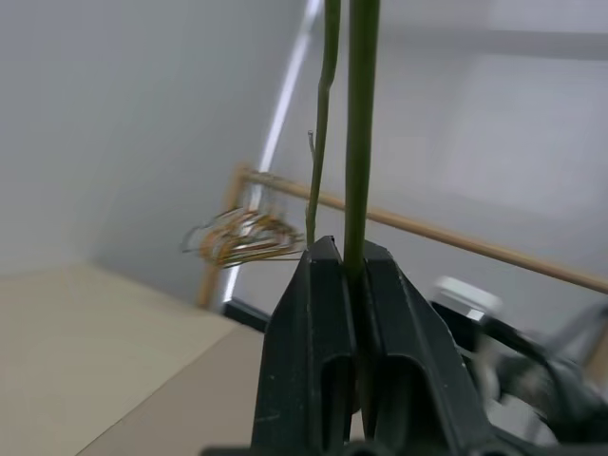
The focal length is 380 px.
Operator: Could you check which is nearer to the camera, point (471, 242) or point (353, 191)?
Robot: point (353, 191)
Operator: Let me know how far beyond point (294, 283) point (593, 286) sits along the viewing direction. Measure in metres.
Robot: 0.583
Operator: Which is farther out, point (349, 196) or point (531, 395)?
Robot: point (531, 395)
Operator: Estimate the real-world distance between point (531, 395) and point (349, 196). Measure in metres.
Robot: 0.317
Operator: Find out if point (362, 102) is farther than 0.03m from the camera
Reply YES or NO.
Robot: YES
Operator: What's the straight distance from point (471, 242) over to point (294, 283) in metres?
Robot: 0.745
